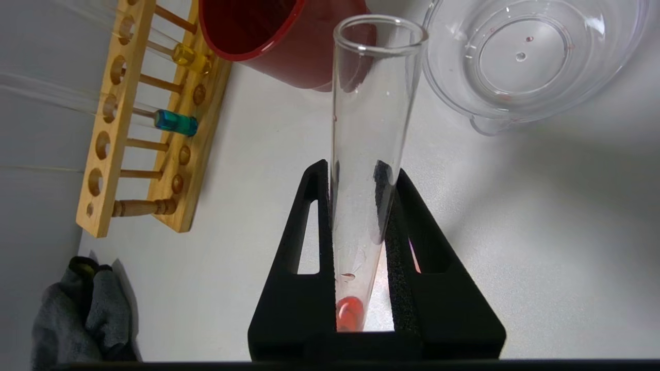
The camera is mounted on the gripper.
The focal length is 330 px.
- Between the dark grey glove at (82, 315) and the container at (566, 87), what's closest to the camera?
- Closer: the container
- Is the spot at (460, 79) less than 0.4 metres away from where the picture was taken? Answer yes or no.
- yes
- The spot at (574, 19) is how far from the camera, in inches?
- 7 inches or so.
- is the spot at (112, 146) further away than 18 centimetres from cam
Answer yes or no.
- yes
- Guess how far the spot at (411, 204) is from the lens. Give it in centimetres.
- I'd say 11 centimetres.
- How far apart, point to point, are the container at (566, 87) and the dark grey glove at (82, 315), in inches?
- Best guess: 20 inches.
